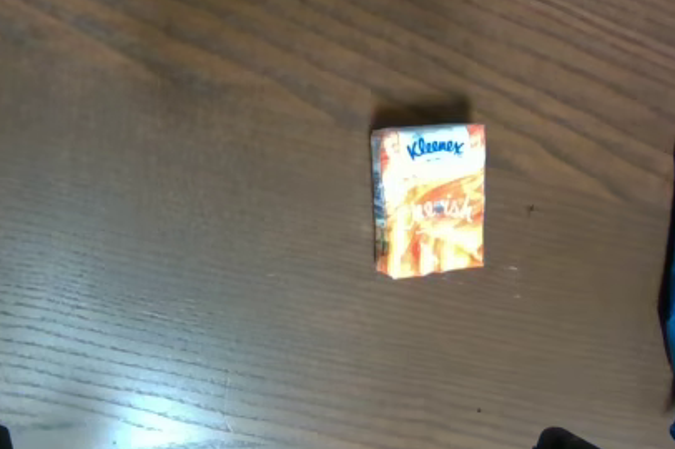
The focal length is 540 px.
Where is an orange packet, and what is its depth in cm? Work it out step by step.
Pixel: (428, 158)
Edges: (427, 127), (433, 272)
Apparent size = sqrt((433 - 427)^2 + (272 - 127)^2) = 145 px
Actual size: about 7.2 cm
Depth = focal length * actual size / apparent size = 540 * 7.2 / 145 = 26.8 cm
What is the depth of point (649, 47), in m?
0.304
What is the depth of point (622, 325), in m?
0.344
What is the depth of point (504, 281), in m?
0.319
